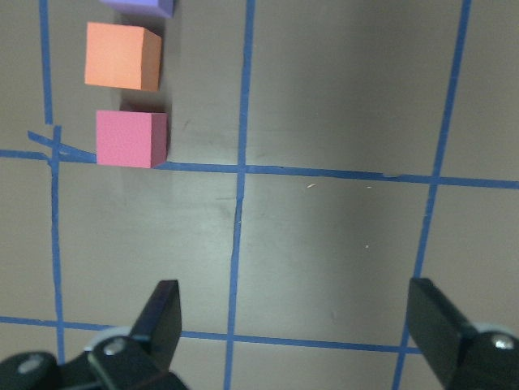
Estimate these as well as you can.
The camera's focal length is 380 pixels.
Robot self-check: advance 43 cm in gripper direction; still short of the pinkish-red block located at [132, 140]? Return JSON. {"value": false}
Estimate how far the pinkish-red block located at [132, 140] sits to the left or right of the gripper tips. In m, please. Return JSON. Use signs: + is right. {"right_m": -0.161}
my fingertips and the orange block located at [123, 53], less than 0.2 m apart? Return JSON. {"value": false}
